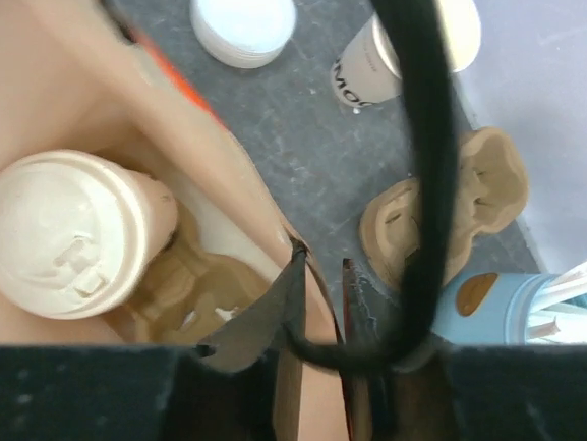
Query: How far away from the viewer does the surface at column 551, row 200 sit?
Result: 54.4 centimetres or so.
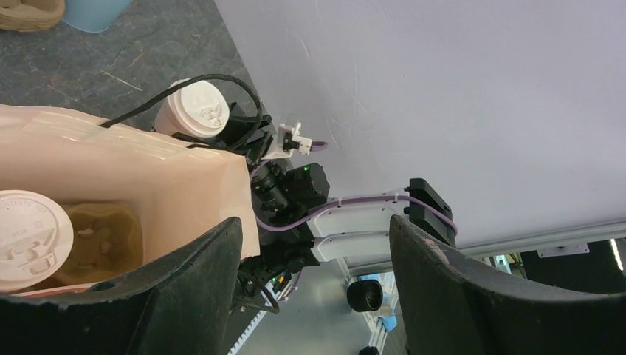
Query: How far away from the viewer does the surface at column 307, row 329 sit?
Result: 77.3 centimetres or so.
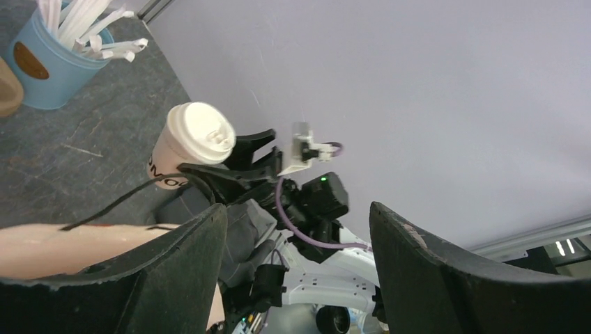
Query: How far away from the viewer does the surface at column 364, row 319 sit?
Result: 101.0 centimetres or so.
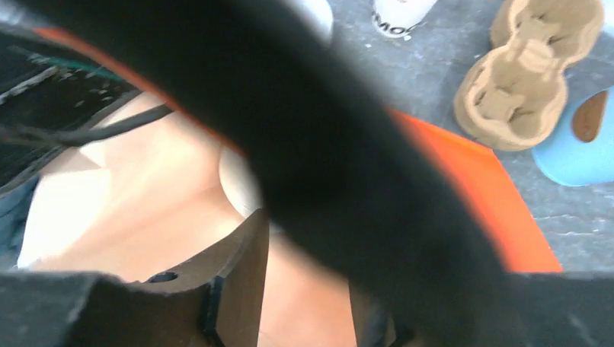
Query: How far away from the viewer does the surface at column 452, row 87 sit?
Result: 43.9 centimetres or so.
